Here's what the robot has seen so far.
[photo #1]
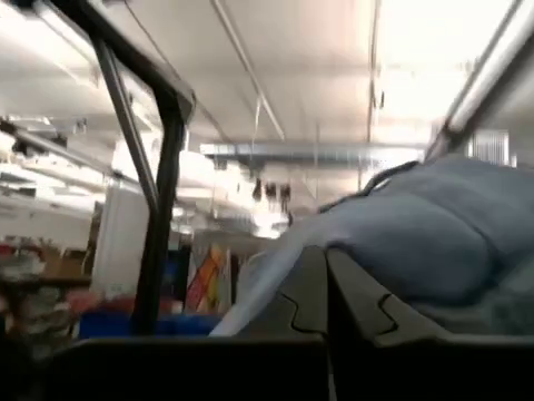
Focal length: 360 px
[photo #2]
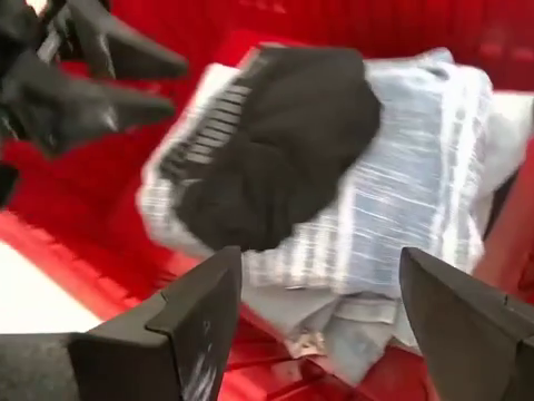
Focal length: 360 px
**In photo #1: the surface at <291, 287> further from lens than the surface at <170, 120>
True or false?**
False

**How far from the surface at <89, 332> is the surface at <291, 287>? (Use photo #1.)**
95.8 in

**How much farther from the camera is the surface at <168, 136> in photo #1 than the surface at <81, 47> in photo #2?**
15.1 in

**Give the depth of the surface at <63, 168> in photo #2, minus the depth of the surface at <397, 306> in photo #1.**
14.0 in

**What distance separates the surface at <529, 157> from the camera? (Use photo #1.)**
108.5 in

